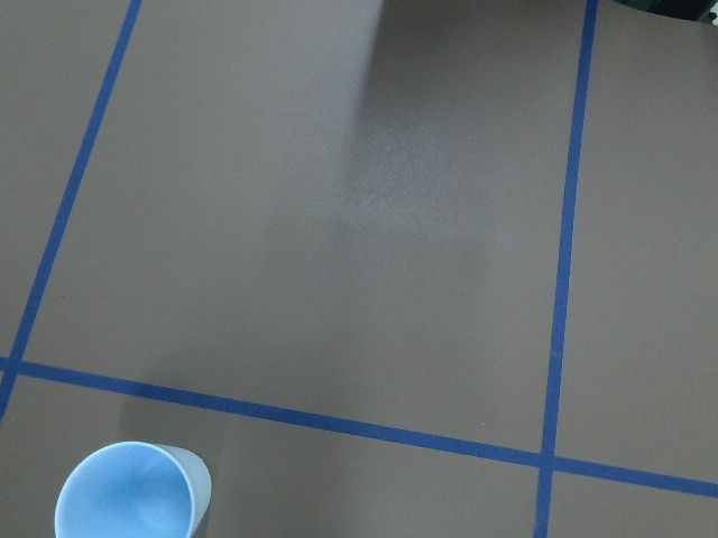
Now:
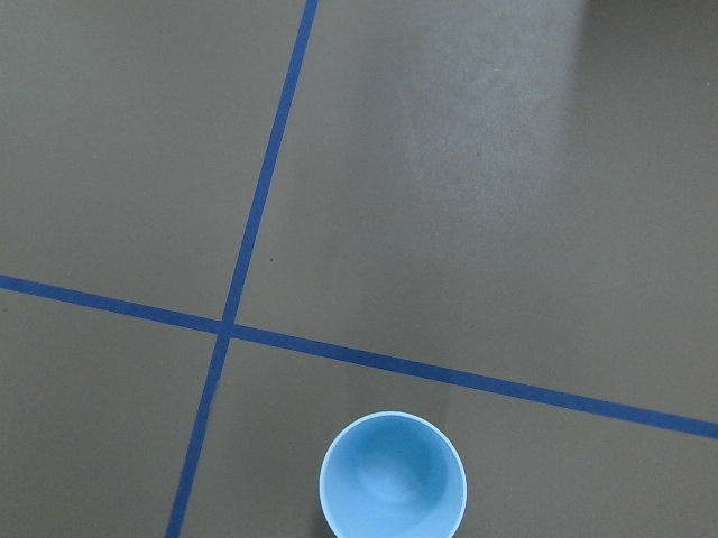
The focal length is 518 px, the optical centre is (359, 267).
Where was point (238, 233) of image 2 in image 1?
[32, 271]
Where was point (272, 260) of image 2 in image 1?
[64, 297]
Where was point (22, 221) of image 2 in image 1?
out of view
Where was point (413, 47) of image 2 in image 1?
[213, 97]
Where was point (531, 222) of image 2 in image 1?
[312, 260]
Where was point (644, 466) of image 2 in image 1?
[403, 484]
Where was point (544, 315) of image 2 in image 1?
[320, 346]
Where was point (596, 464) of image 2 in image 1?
[360, 484]
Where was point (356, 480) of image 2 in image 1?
[130, 511]
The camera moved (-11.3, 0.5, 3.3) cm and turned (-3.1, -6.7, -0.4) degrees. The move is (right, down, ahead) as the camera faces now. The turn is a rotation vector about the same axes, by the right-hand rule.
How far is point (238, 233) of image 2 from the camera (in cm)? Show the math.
In image 1: (32, 271)
Lens distortion: small
Corrected for the turn = (32, 271) rotated by (3.1, 6.7, 0.4) degrees = (111, 242)
Shift in x = 111 - 238 = -127 px
Pixels from centre = 111 - 359 = -248 px
Depth = (focal length * move right - pixels from centre * move ahead) / shift = (518 * (-11.3) - (-248) * 3.3) / (-127) = (-5853.4 - (-818.4)) / (-127) = -5035 / (-127) = 39.6 cm
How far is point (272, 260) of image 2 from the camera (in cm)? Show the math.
In image 1: (64, 297)
Lens distortion: small
Corrected for the turn = (64, 297) rotated by (3.1, 6.7, 0.4) degrees = (140, 266)
Shift in x = 140 - 272 = -132 px
Pixels from centre = 140 - 359 = -219 px
Depth = (focal length * move right - pixels from centre * move ahead) / shift = (518 * (-11.3) - (-219) * 3.3) / (-132) = (-5853.4 - (-722.7)) / (-132) = -5130.7 / (-132) = 38.9 cm
